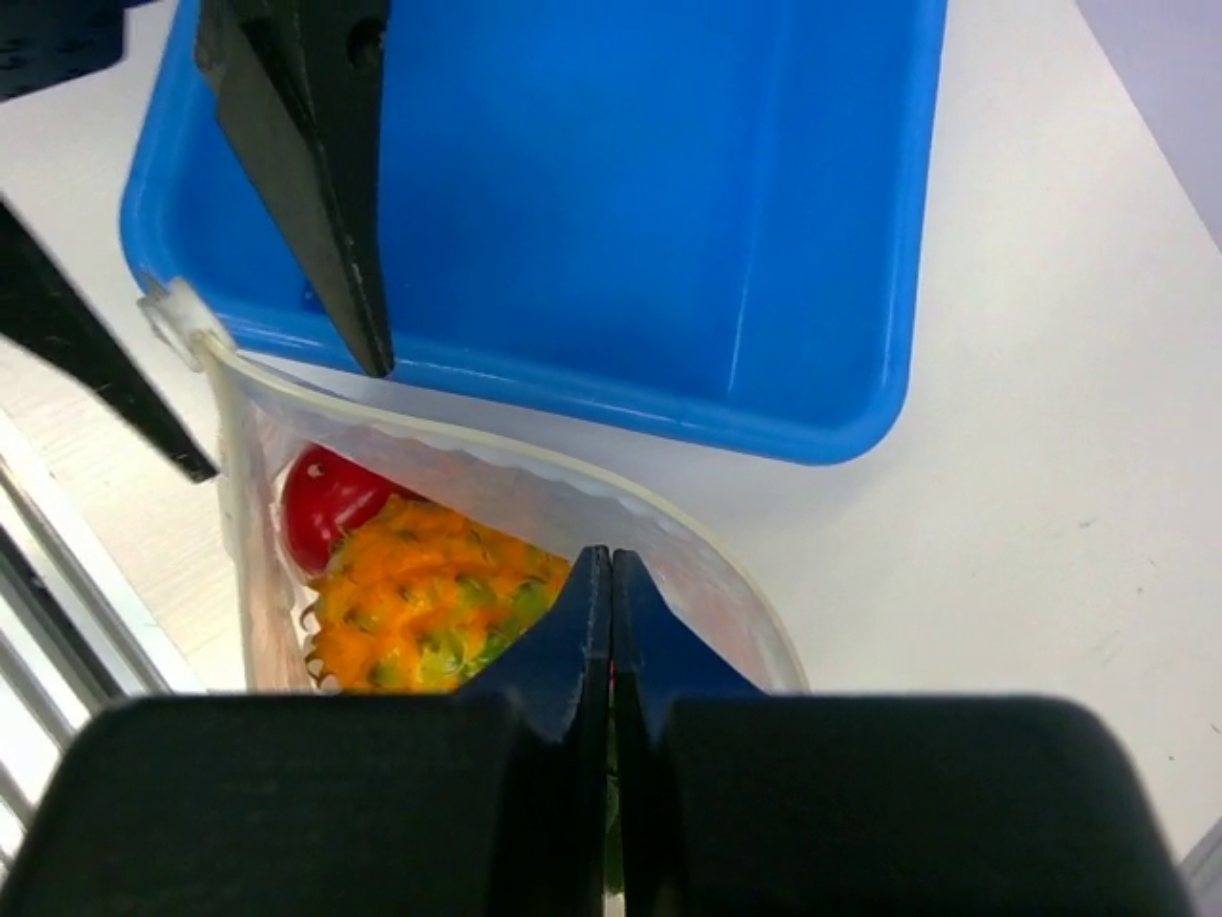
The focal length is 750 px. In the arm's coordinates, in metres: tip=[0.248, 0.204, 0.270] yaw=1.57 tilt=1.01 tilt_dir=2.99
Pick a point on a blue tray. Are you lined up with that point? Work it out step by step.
Blue tray: pixel (573, 191)
Where the gripper would land if lowered straight down: (535, 562)
Offset right in the image ~ 0.036 m
Offset up in the image ~ 0.206 m
Image right, in the arm's axes = (cos(yaw), sin(yaw)) = (cos(1.57), sin(1.57)) = (0.001, 1.000)
Image up, in the arm's axes = (-sin(yaw), cos(yaw)) = (-1.000, 0.001)
Move = offset right * image right + offset up * image up = 0.036 * (0.001, 1.000) + 0.206 * (-1.000, 0.001) = (-0.206, 0.036) m
New position = tip + move = (0.248, 0.204) + (-0.206, 0.036) = (0.042, 0.240) m
Length of the move = sqrt((-0.206)**2 + 0.036**2) = 0.209 m
Lined up (within 0.02 m)? 0.209 >= 0.02, so no
